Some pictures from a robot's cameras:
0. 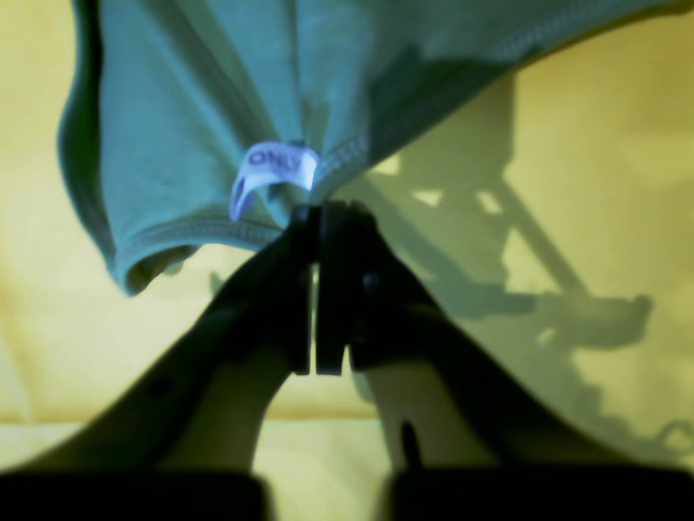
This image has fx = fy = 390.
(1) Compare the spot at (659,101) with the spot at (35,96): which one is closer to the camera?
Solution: The spot at (659,101)
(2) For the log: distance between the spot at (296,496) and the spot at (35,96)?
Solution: 9.3 in
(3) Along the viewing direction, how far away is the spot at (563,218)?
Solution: 6.1 in
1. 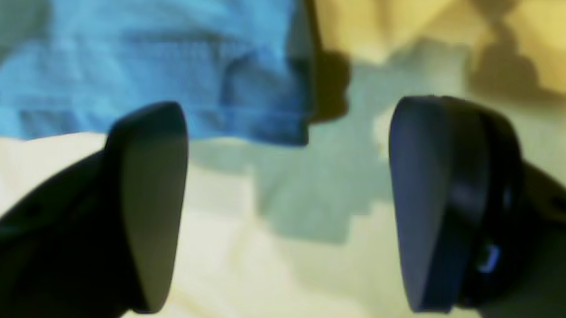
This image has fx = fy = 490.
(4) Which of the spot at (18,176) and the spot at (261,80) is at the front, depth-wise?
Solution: The spot at (261,80)
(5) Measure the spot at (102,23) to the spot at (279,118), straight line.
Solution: 2.3 in
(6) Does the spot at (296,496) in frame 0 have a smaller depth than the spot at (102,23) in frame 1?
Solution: No
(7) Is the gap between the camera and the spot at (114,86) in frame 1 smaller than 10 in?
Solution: Yes
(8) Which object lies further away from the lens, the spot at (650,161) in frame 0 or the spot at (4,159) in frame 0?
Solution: The spot at (4,159) in frame 0
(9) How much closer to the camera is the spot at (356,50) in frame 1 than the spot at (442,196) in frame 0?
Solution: 1.2 in
